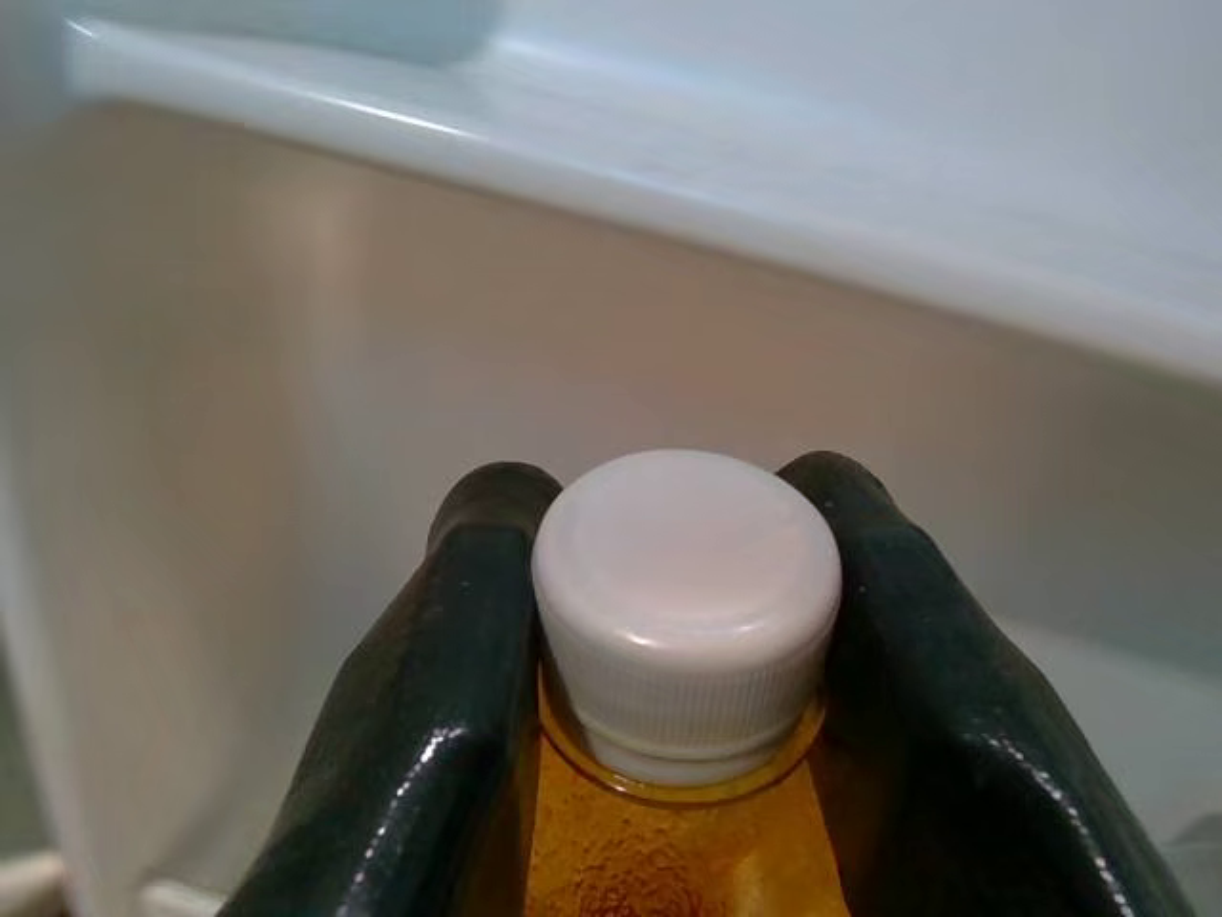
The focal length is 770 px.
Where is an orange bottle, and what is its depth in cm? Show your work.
Pixel: (690, 572)
Edges: (545, 683), (818, 683)
Span in the image = 818 − 545 = 273 px
Real span ≈ 2.4 cm
Depth = focal length × real span ÷ span in the image = 770 × 2.4 ÷ 273 = 6.8 cm
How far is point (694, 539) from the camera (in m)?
0.07
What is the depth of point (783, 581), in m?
0.07
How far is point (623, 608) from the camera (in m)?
0.06
